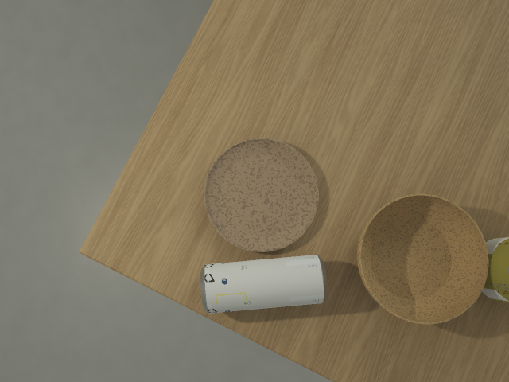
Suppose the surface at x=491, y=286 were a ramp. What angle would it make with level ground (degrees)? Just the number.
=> 90
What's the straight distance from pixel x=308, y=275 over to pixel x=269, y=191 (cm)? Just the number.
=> 11.6
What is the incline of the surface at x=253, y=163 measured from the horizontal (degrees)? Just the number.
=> 0
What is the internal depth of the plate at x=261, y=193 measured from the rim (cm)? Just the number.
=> 0.8
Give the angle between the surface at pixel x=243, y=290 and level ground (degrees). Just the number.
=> 8
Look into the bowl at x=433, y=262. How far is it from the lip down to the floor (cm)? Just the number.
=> 4.1
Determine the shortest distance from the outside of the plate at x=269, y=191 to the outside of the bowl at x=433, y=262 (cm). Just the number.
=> 5.7
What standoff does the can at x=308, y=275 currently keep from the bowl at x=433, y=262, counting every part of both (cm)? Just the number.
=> 3.7
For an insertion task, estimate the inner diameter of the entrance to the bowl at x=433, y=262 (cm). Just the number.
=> 13.4
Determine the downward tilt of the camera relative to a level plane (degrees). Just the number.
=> 82
